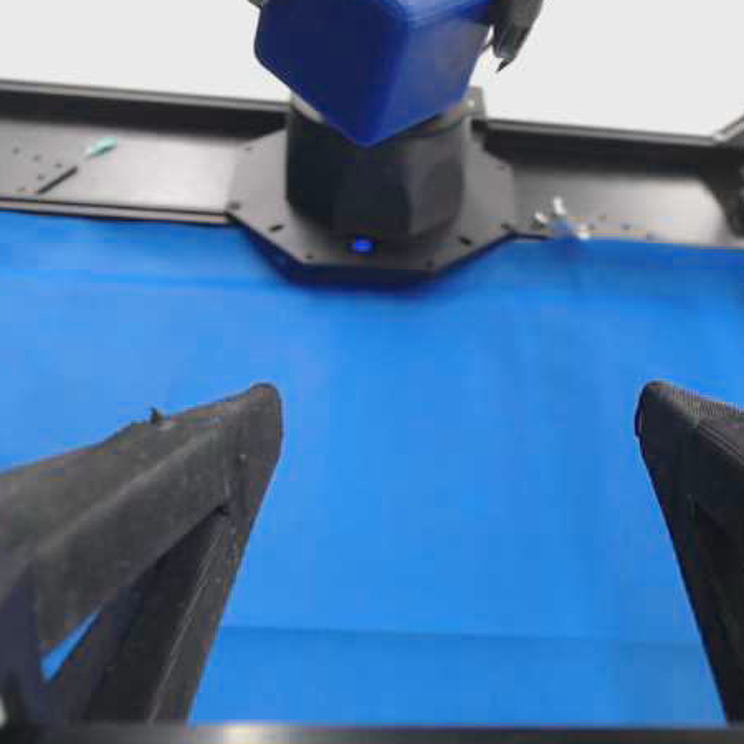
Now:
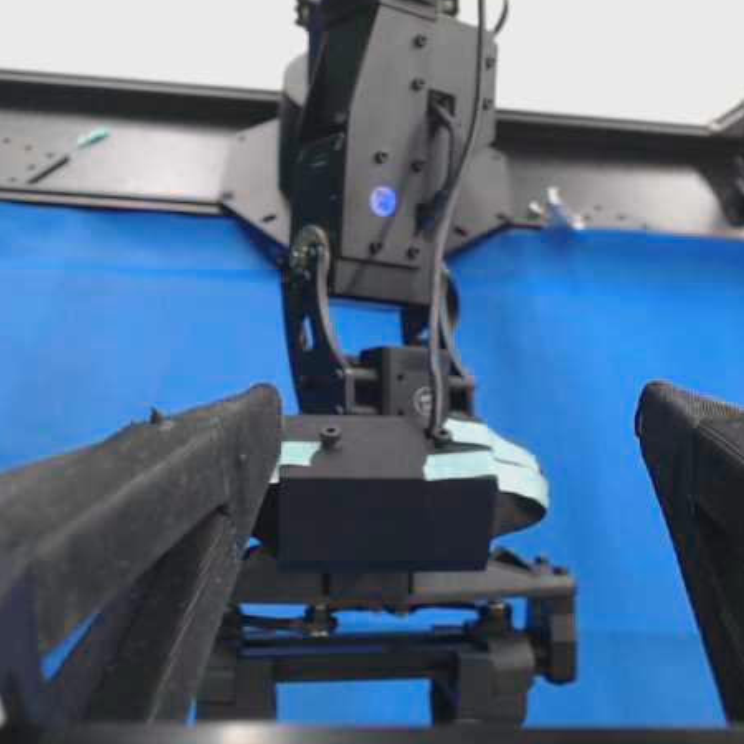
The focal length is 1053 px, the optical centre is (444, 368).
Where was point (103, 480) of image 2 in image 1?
on the gripper
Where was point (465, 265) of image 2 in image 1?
[469, 274]
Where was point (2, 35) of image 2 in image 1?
[12, 46]
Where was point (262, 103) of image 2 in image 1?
[269, 114]
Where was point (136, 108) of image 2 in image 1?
[144, 119]
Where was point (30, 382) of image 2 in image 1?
[38, 390]
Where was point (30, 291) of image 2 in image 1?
[39, 300]
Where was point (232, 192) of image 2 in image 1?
[239, 202]
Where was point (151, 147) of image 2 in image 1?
[159, 158]
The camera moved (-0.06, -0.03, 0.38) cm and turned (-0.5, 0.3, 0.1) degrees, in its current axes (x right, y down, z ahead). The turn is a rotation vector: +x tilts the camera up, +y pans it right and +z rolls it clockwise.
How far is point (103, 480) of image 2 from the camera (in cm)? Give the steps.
Match in image 1: it moves with the camera, so can't triangulate
Depth ≈ 11.5 cm
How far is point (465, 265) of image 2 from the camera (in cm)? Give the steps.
Match in image 1: (469, 274)
Lens distortion: small
Without the rotation = (469, 274) rotated by (0.5, -0.3, -0.1) degrees = (463, 265)
Shift in x = 463 - 465 = -2 px, too small to triangulate
Depth ≈ 68.9 cm
